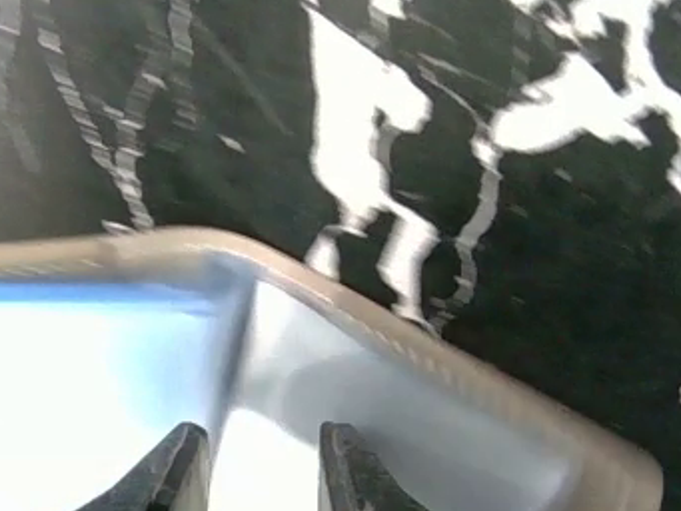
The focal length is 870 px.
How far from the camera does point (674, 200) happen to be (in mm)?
113

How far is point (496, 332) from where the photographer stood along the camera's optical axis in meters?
0.13

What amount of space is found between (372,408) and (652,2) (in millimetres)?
75

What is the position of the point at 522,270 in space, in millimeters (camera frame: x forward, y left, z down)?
(126, -26, 2)

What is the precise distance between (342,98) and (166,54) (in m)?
0.03

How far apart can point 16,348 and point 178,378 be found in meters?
0.03

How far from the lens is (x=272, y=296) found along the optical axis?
14.6cm

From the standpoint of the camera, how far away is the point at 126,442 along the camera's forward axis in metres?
0.14

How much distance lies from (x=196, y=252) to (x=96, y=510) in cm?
5.9

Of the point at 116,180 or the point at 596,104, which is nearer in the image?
the point at 596,104

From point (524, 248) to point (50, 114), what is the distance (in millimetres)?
89

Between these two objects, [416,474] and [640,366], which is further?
[416,474]

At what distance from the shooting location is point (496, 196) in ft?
0.41

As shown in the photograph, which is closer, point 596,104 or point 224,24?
point 596,104

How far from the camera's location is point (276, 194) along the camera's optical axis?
5.57 inches

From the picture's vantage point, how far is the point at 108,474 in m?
0.15

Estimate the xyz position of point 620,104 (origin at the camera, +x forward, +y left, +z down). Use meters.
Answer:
(0.111, -0.035, -0.018)

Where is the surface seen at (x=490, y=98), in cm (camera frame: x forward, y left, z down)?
(11.9, -2.0, -2.1)

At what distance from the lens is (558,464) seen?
13.4 centimetres

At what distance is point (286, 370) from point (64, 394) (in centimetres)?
3.8

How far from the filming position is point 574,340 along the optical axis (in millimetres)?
127

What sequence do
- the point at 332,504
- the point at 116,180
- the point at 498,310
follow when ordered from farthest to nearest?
the point at 116,180 > the point at 498,310 > the point at 332,504

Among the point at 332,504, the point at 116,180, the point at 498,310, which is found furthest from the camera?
the point at 116,180
